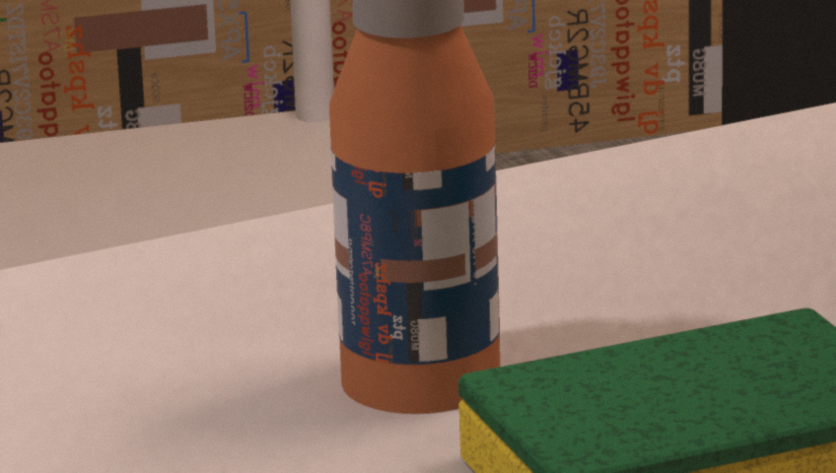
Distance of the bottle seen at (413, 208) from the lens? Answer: Roughly 0.909 metres.
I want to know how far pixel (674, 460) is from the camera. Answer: Roughly 0.848 metres.
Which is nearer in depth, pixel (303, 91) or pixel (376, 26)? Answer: Pixel (376, 26).
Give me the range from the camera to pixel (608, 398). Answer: Roughly 0.880 metres.
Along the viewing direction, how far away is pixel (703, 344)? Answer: Roughly 0.909 metres.
